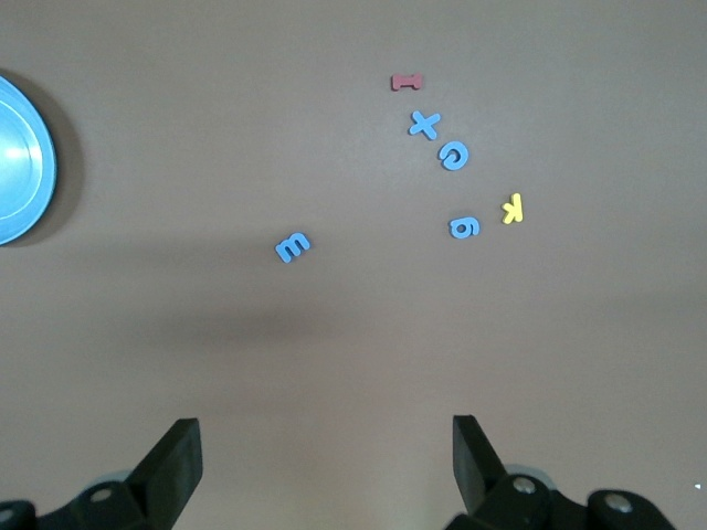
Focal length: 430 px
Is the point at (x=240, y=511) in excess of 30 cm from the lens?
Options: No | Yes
Yes
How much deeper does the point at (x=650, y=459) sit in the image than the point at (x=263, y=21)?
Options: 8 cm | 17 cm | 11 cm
11 cm
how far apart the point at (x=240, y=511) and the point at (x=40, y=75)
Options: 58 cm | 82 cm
58 cm
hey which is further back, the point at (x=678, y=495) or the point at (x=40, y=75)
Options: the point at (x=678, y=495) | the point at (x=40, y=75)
the point at (x=678, y=495)
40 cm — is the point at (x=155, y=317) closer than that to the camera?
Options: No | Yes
No
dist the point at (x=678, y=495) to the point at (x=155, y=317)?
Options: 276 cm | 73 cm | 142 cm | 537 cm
73 cm
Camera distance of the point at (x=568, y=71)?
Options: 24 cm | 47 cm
47 cm
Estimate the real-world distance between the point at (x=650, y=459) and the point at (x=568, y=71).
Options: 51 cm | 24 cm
51 cm
